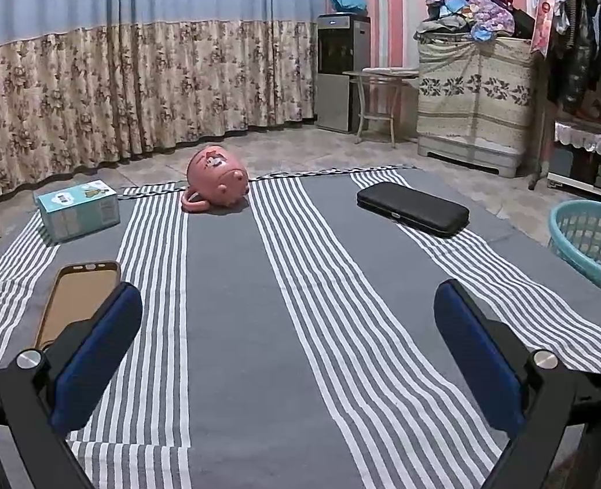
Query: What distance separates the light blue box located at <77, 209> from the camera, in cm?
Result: It's 40.4 centimeters away.
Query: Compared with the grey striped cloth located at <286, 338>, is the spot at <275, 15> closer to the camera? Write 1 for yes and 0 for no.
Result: 0
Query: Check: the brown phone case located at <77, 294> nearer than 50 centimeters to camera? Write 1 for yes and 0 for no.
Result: 1
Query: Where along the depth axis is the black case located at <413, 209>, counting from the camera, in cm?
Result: Depth: 46.0 centimeters.
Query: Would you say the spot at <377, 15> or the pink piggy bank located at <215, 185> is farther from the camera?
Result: It would be the spot at <377, 15>.
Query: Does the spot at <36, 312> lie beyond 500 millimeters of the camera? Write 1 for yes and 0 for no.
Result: 0
